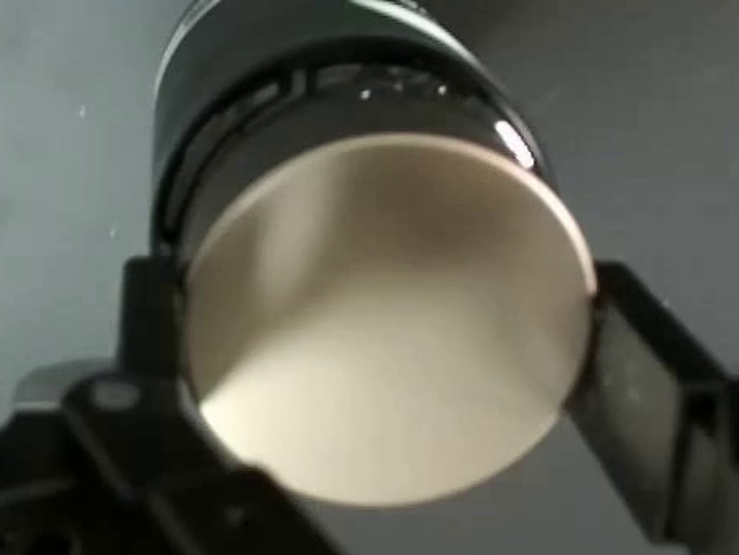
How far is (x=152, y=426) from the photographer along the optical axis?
4.57 inches

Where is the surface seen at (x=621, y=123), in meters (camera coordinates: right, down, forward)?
(0.063, -0.040, 0.316)

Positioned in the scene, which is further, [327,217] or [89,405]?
[327,217]

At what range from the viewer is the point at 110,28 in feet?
0.952

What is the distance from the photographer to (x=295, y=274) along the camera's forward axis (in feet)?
0.529

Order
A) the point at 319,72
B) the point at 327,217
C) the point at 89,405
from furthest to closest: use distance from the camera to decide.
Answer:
1. the point at 319,72
2. the point at 327,217
3. the point at 89,405

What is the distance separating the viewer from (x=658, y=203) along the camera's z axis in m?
0.327

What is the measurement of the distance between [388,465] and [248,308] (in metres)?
0.032

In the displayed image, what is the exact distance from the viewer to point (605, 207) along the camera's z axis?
32.7 cm

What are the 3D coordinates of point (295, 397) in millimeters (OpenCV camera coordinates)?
(-11, 17, 168)

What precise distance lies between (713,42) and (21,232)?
7.25 inches

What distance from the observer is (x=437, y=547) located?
0.374 m

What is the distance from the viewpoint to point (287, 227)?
0.521ft

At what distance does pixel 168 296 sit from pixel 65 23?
0.166 m

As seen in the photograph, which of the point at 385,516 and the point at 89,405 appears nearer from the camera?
the point at 89,405

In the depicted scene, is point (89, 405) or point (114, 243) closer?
point (89, 405)

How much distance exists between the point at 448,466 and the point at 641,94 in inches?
6.53

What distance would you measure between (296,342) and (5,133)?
0.547 feet

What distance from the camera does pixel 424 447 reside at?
17.3cm

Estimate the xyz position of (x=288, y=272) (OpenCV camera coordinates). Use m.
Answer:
(-0.011, -0.001, 0.161)

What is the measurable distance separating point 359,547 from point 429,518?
0.023 metres

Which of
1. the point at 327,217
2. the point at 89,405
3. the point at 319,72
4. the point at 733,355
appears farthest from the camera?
the point at 733,355

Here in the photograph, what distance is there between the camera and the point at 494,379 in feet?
0.559
